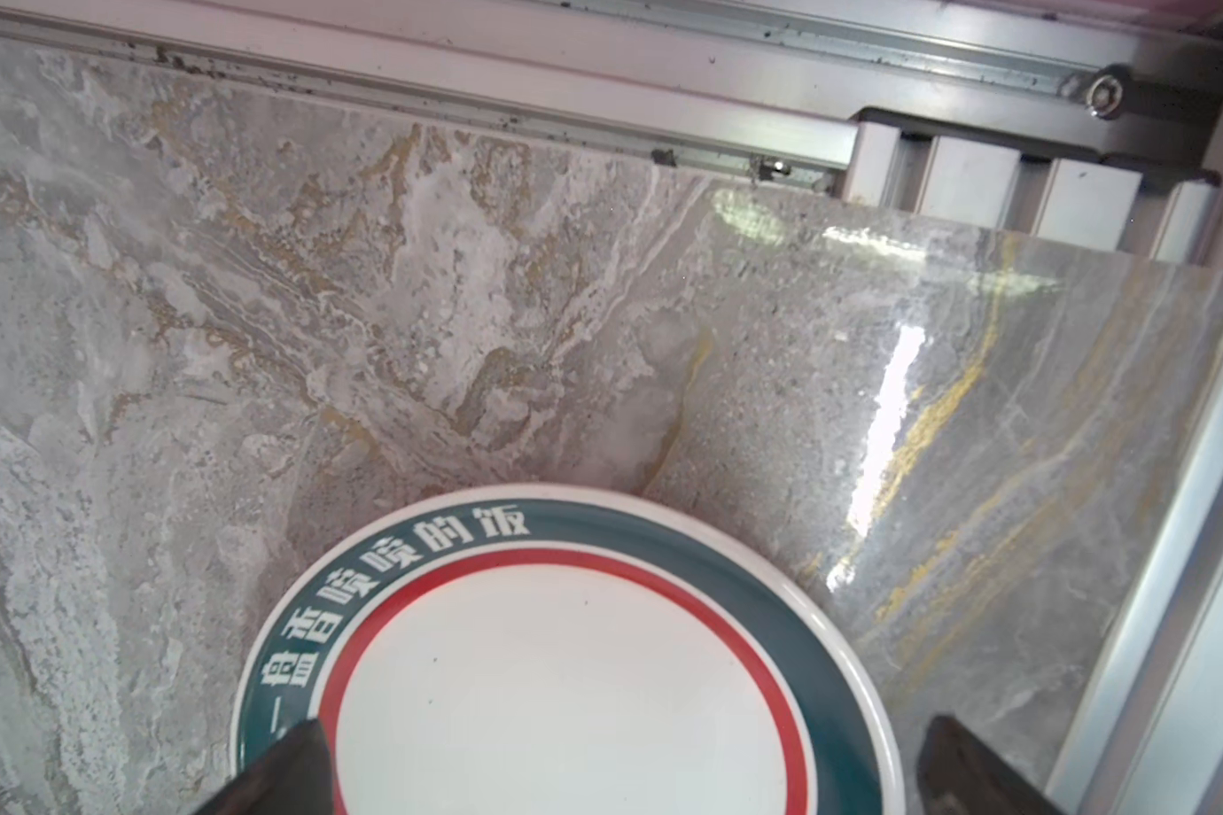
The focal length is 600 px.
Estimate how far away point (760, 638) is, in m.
0.15
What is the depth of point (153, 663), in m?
0.18
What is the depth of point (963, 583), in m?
0.16
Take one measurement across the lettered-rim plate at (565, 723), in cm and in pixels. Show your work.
Actual size ≈ 17.3 cm
Edges: (232, 720), (889, 720)
Size in the image = 889 − 232 = 657 px
